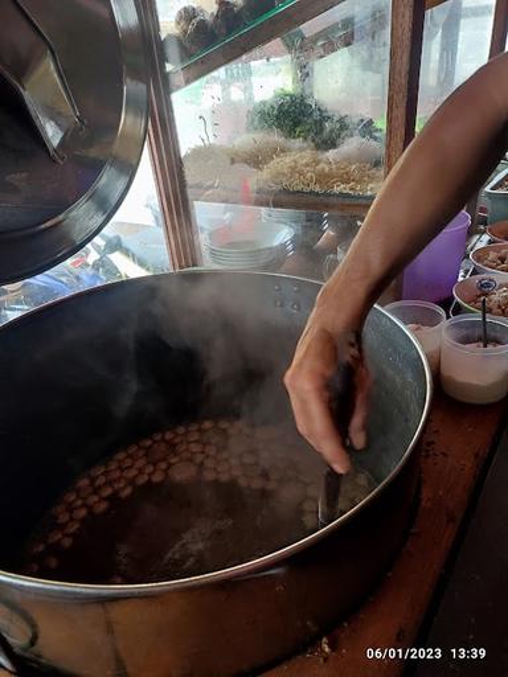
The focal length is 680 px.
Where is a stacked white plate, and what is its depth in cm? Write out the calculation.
Position in the image: (248, 245)
Endpoints: (204, 249), (293, 239)
Size in pixels = sqrt((293 - 204)^2 + (249 - 239)^2) = 90 px
Actual size: about 16.8 cm
Depth = focal length * actual size / size in pixels = 680 * 16.8 / 90 = 126.9 cm
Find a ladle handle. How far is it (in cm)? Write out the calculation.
Position in the image: (343, 425)
Endpoints: (326, 525), (347, 362)
Size in pixels = sqrt((347 - 326)^2 + (525 - 362)^2) = 164 px
Actual size: about 17.9 cm
Depth = focal length * actual size / size in pixels = 680 * 17.9 / 164 = 74.2 cm
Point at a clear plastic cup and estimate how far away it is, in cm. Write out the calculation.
Position in the image: (422, 327)
Endpoints: (408, 302), (438, 372)
Size in pixels = sqrt((438 - 408)^2 + (372 - 302)^2) = 76 px
Actual size: about 12.6 cm
Depth = focal length * actual size / size in pixels = 680 * 12.6 / 76 = 112.7 cm
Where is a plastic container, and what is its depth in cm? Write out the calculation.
Position in the image: (438, 263)
Endpoints: (416, 298), (468, 214)
Size in pixels = sqrt((468 - 416)^2 + (298 - 214)^2) = 99 px
Actual size: about 17.8 cm
Depth = focal length * actual size / size in pixels = 680 * 17.8 / 99 = 122.3 cm
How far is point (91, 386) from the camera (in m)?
1.144
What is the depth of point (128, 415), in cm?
120.0
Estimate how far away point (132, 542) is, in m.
1.004
